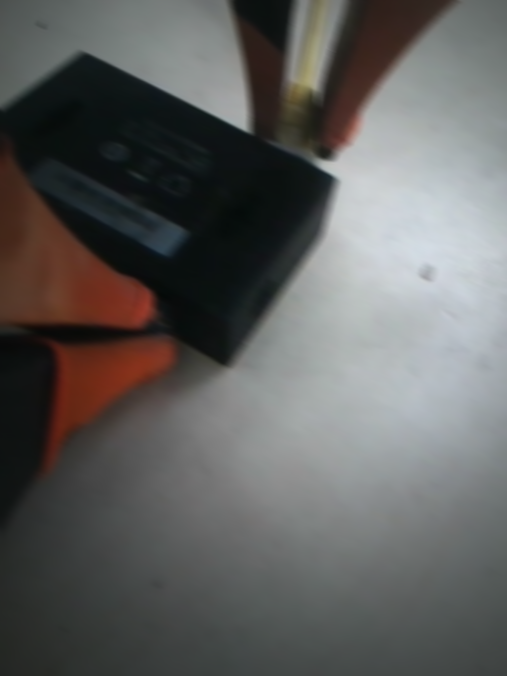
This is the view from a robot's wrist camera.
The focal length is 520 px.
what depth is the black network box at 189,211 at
12.1 centimeters.

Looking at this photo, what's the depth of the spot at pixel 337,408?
13.0 centimeters.

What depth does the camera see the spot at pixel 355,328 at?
14.3 centimeters.

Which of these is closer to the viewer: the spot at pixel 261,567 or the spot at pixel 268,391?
The spot at pixel 261,567.

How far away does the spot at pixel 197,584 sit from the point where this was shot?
10.7 centimeters.

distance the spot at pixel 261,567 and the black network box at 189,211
8.0 centimeters.

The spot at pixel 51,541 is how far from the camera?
10.8 centimeters.

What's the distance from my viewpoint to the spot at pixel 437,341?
14.4 centimeters.

